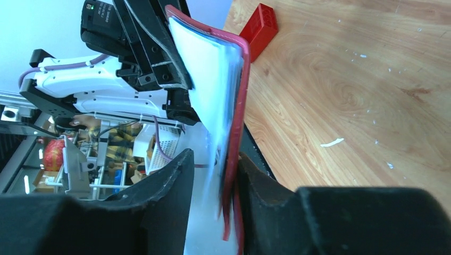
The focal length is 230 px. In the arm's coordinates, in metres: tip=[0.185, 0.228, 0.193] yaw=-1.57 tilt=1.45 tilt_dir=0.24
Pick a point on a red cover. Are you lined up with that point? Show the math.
Red cover: at (227, 36)
Going straight down, the gripper lands at: (381, 177)
Offset right in the picture ≈ 0.045 m (measured parallel to the ground, though from here the point appears left of the landing spot)
Offset up in the picture ≈ 0.055 m
Picture right, in the arm's axes = (cos(yaw), sin(yaw)) = (cos(-1.57), sin(-1.57)) = (0.001, -1.000)
Picture up, in the arm's axes = (-sin(yaw), cos(yaw)) = (1.000, 0.001)
Move = offset right · picture right + offset up · picture up = 0.045 · (0.001, -1.000) + 0.055 · (1.000, 0.001) = (0.055, -0.045) m
Target = tip + move = (0.185, 0.228) + (0.055, -0.045) = (0.240, 0.183) m
Length of the move = √(0.055² + (-0.045)²) = 0.071 m
Lined up (within 0.02 m)? 0.071 ≥ 0.02, so no
